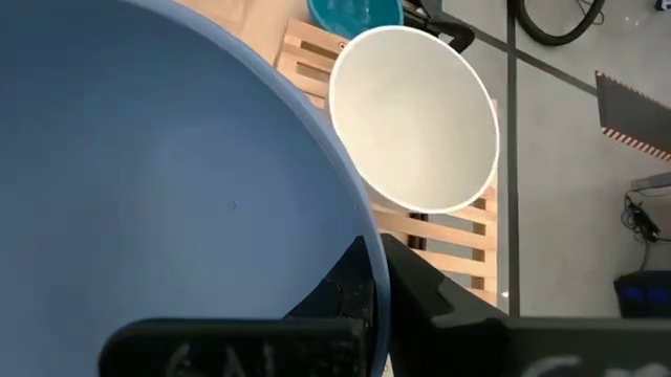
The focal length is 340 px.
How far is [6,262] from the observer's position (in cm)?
12.1

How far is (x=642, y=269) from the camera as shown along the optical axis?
2.039 m

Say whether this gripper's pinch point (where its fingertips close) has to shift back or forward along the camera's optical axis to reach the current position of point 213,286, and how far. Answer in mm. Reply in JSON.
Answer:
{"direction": "forward", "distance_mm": 28}

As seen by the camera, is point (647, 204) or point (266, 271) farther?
point (647, 204)

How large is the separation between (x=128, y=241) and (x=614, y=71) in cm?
320.7

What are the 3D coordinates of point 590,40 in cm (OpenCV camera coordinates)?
(180.1, -106.8, 238.0)

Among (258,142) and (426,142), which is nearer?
(258,142)

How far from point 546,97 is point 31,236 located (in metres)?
2.478

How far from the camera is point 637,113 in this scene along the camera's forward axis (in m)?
2.385

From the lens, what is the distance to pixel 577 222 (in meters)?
1.943

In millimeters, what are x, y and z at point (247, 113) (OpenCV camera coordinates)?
(-28, -25, 108)

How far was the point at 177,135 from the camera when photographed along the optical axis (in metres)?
0.121

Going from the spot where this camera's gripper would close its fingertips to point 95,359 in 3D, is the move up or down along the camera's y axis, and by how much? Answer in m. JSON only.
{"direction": "down", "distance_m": 0.046}

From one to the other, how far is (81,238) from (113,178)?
0.028 m

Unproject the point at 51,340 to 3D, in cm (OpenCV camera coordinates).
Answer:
(-10.6, 5.6, 12.5)

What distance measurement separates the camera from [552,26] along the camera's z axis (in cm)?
221.6

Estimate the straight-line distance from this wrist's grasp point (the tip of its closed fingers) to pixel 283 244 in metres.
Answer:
0.035

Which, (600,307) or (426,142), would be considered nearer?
(426,142)

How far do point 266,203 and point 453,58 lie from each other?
22.9cm

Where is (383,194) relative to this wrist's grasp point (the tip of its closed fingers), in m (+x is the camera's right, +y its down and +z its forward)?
(0.020, -0.016, 0.112)

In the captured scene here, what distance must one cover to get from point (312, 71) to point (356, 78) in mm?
60

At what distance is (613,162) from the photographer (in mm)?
2193

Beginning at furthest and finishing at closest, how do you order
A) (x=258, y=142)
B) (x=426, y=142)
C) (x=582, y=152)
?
(x=582, y=152) → (x=426, y=142) → (x=258, y=142)

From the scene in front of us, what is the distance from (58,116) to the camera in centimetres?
11.1

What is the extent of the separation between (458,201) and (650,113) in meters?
3.153

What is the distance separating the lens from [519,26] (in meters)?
2.119

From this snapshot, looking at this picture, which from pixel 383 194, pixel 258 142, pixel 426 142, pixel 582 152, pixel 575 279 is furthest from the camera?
pixel 582 152
